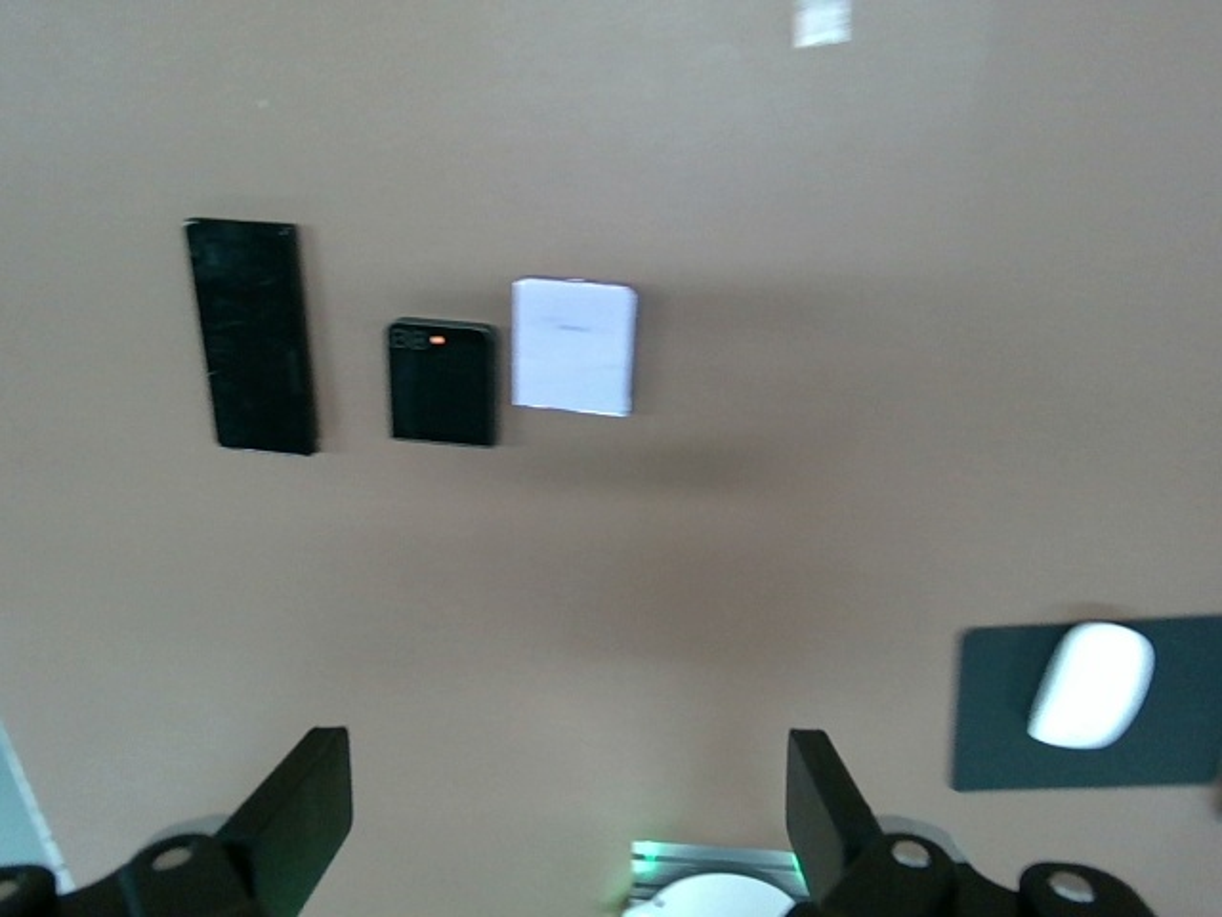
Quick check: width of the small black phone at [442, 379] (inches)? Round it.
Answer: 3 in
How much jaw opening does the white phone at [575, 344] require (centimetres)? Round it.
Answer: 8 cm
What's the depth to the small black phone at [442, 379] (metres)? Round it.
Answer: 0.49 m
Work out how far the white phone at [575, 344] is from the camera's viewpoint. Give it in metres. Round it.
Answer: 0.47 m
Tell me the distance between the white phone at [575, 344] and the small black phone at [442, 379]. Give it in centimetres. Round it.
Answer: 9 cm
